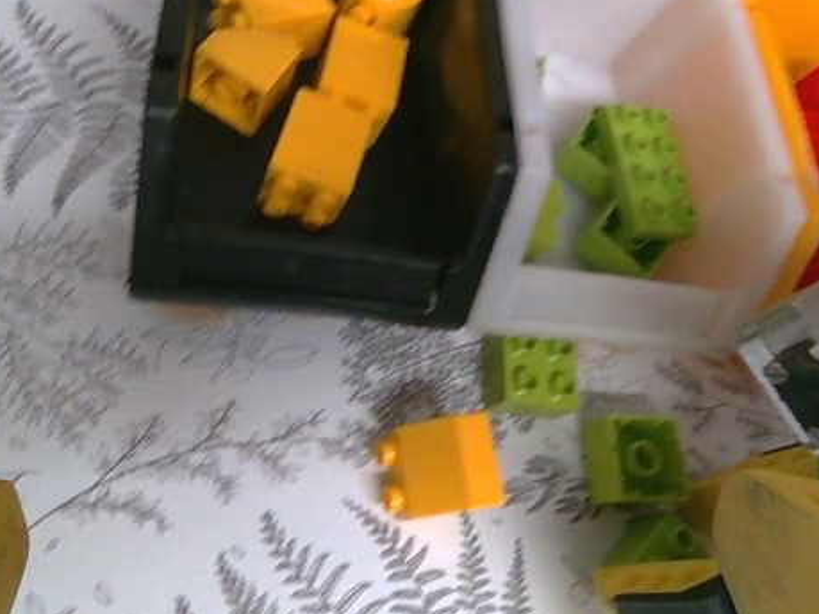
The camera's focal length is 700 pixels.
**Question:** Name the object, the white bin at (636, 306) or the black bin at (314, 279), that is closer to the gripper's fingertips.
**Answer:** The black bin

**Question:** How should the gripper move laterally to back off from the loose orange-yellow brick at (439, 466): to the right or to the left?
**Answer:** Left

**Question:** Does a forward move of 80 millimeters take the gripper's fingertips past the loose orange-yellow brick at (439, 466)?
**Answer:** No

